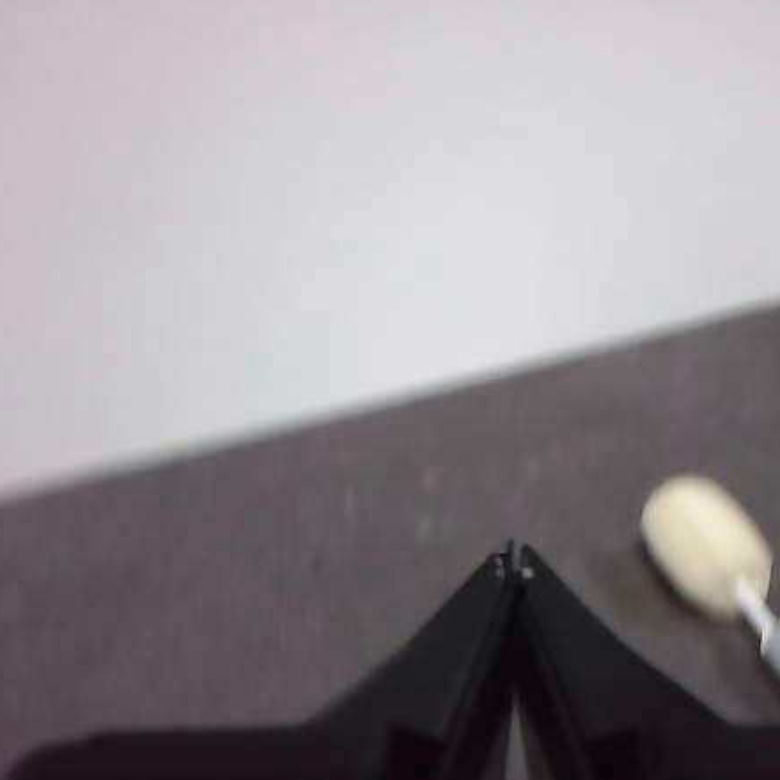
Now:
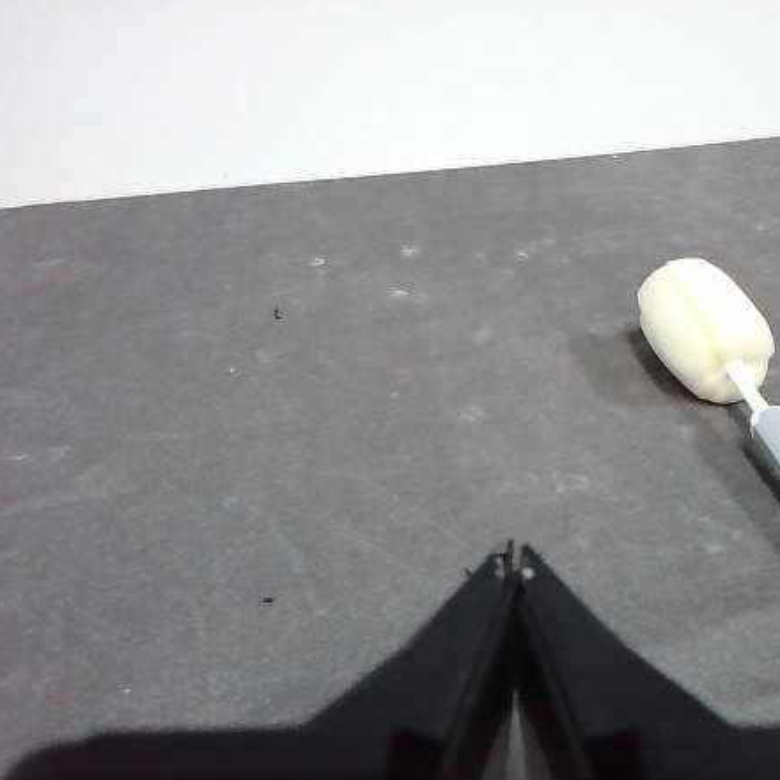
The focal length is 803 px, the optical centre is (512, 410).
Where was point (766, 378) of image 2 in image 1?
[770, 586]
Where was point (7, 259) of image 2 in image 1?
[67, 539]
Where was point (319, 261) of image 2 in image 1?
[349, 502]
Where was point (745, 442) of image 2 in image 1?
[760, 661]
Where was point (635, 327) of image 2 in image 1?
[645, 538]
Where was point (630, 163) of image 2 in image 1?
[618, 356]
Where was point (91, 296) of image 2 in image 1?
[147, 570]
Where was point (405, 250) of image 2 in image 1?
[425, 480]
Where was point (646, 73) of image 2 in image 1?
[620, 276]
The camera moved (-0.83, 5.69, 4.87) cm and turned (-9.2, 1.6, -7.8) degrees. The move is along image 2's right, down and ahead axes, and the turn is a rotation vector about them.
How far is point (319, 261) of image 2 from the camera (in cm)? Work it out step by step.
Match in image 1: (349, 502)
Lens distortion: small
Without the rotation = (349, 502) rotated by (9.2, -1.6, 7.8) degrees = (324, 349)
Disparity in y = 349 - 261 = 88 px
Pixels from centre = 349 - 410 = -61 px
Depth = (focal length * move down - pixels from centre * move ahead) / disparity = (803 * 5.69 - (-61) * 4.87) / 88 = (4569.07 - (-297.07)) / 88 = 4866.14 / 88 = 55.3 cm
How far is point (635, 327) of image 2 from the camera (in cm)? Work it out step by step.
Match in image 1: (645, 538)
Lens distortion: small
Without the rotation = (645, 538) rotated by (9.2, -1.6, 7.8) degrees = (611, 423)
Disparity in y = 423 - 327 = 96 px
Pixels from centre = 423 - 410 = 13 px
Depth = (focal length * move down - pixels from centre * move ahead) / disparity = (803 * 5.69 - 13 * 4.87) / 96 = (4569.07 - 63.31) / 96 = 4505.76 / 96 = 46.9 cm
